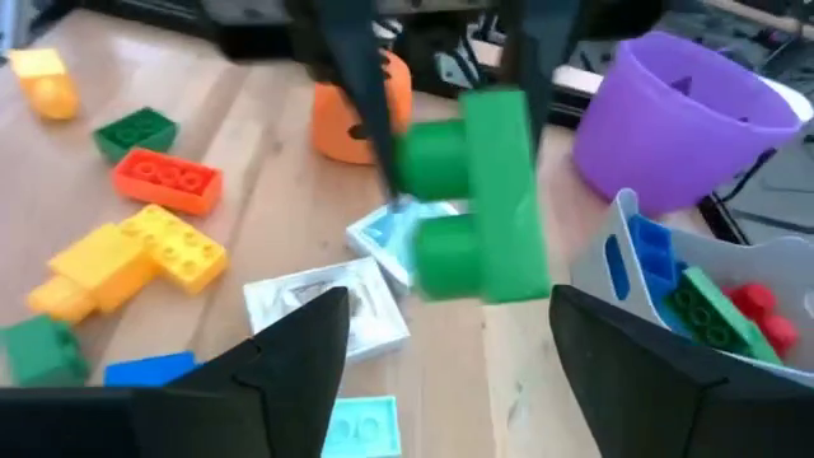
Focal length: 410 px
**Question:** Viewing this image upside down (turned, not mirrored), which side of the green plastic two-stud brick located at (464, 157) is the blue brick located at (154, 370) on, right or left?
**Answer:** right

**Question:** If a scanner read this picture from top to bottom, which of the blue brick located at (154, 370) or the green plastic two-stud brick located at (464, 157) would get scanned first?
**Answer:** the green plastic two-stud brick

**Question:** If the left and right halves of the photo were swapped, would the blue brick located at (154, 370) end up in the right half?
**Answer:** yes

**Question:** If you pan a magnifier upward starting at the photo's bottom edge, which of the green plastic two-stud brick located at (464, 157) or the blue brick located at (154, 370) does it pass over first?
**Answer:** the blue brick

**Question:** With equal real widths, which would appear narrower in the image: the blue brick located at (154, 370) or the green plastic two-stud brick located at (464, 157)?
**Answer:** the blue brick

